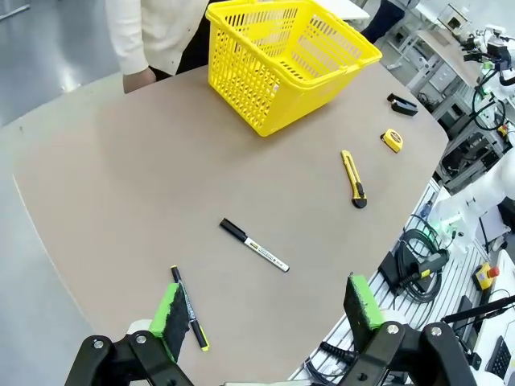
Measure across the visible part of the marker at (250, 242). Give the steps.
True span ≈ 13.6 cm
Edge pixels: (222, 221), (288, 270)
Apparent span = √((288 − 222)² + (270 − 221)²) = 82 px
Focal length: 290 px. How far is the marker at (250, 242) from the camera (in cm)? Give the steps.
Depth = focal length × true span / apparent span = 290 × 13.6 / 82 = 48.1 cm
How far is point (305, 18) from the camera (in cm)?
65.3
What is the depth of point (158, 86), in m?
0.571
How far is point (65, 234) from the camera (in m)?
0.381
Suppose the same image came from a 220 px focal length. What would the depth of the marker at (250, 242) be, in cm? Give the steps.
Depth = focal length × true span / apparent span = 220 × 13.6 / 82 = 36.5 cm
